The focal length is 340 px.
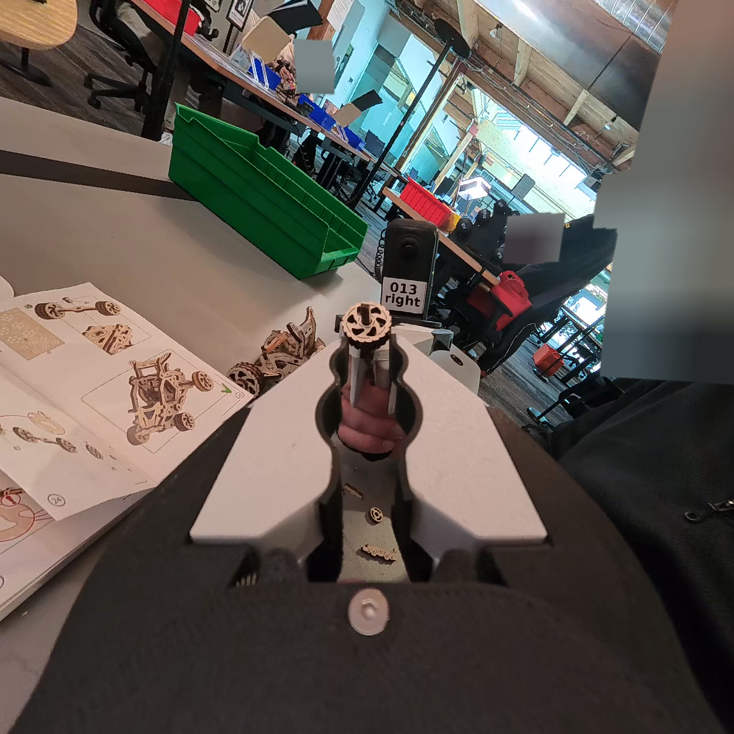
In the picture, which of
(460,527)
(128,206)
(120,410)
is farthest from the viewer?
(128,206)

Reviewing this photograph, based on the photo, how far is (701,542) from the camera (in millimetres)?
181

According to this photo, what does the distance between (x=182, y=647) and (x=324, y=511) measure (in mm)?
30

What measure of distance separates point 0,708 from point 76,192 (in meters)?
0.452

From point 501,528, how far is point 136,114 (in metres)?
3.765

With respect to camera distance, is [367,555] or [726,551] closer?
[726,551]

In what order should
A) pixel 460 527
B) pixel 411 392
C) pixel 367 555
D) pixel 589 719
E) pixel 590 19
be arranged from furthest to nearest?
pixel 590 19
pixel 367 555
pixel 411 392
pixel 460 527
pixel 589 719

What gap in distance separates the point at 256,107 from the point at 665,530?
2.816 meters

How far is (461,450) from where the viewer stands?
0.261 feet

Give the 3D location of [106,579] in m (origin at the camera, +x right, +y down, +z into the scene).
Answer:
(-0.043, 0.035, 0.056)

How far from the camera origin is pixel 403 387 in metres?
0.101

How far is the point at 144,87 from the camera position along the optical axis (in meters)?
2.586

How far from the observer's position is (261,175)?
1.630ft

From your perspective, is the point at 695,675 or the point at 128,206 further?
the point at 128,206

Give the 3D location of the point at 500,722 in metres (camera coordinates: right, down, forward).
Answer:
(0.016, 0.042, 0.038)

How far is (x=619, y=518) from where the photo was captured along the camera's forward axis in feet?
0.722

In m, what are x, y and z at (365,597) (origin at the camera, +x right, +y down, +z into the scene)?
(0.000, 0.035, 0.050)

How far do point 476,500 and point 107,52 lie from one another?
5391 millimetres

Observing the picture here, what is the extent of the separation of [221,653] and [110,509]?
185 mm

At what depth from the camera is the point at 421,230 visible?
0.281 meters

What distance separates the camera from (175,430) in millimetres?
229

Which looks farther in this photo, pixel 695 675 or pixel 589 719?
pixel 695 675

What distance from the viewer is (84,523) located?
0.170 metres
